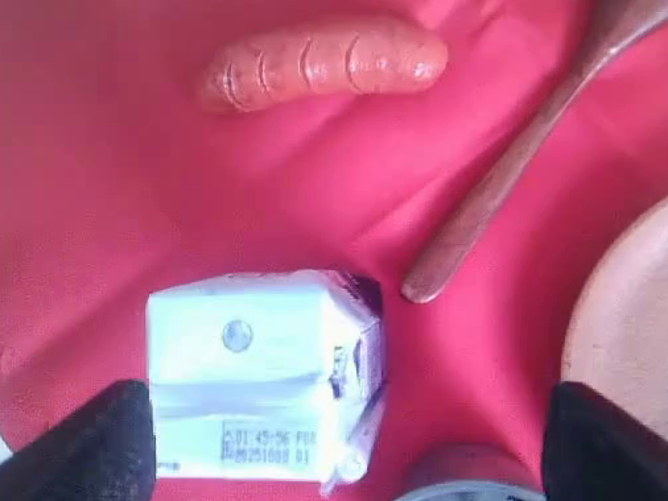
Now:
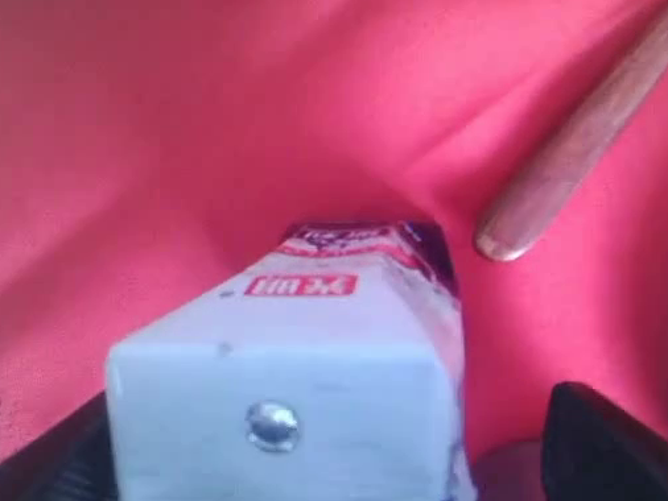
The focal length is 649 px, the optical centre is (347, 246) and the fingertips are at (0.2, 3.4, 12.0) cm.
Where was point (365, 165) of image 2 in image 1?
[324, 239]
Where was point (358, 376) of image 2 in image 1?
[284, 303]
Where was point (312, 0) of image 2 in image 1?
[288, 131]
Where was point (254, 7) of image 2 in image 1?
[249, 136]
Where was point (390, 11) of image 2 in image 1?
[340, 137]
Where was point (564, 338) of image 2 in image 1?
[467, 360]
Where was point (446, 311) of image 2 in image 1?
[360, 309]
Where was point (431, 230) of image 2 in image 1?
[368, 280]
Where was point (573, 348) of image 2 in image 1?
[473, 366]
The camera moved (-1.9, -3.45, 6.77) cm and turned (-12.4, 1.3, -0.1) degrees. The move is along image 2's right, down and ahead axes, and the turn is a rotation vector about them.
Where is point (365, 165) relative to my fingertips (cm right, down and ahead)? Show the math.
In image 1: (324, 239)
Lens distortion: small
Corrected for the turn = (324, 239) rotated by (12.4, -1.3, 0.1) degrees = (309, 96)
Disparity in y = 96 − 165 = -69 px
Pixels from centre = 96 − 246 = -150 px
Depth = (focal length × move down − pixels from centre × move ahead) / disparity = (649 × (-3.45) − (-150) × 6.77) / (-69) = (-2239.05 − (-1015.5)) / (-69) = -1223.55 / (-69) = 17.7 cm
Right of the camera = (x − centre x) × depth / focal length = (365 − 347) × 17.7 / 649 = 0.5 cm
Down from the camera = (y − centre y) × depth / focal length = (165 − 246) × 17.7 / 649 = -2.2 cm
From the fingertips = (right, down, depth) − fingertips = (0.5, -2.2, 17.7) − (0.2, 3.4, 12.0) = (0.3, -5.6, 5.7) cm
Would the fingertips close on that exact spot? no
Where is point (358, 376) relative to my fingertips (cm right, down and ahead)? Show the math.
In image 1: (284, 303)
Lens distortion: small
Corrected for the turn = (284, 303) rotated by (12.4, -1.3, 0.1) degrees = (269, 162)
Disparity in y = 162 − 376 = -214 px
Pixels from centre = 162 − 246 = -84 px
Depth = (focal length × move down − pixels from centre × move ahead) / disparity = (649 × (-3.45) − (-84) × 6.77) / (-214) = (-2239.05 − (-568.68)) / (-214) = -1670.37 / (-214) = 7.8 cm
Right of the camera = (x − centre x) × depth / focal length = (358 − 347) × 7.8 / 649 = 0.1 cm
Down from the camera = (y − centre y) × depth / focal length = (376 − 246) × 7.8 / 649 = 1.6 cm
From the fingertips = (right, down, depth) − fingertips = (0.1, 1.6, 7.8) − (0.2, 3.4, 12.0) = (-0.1, -1.8, -4.2) cm
Would the fingertips close on that exact spot? no
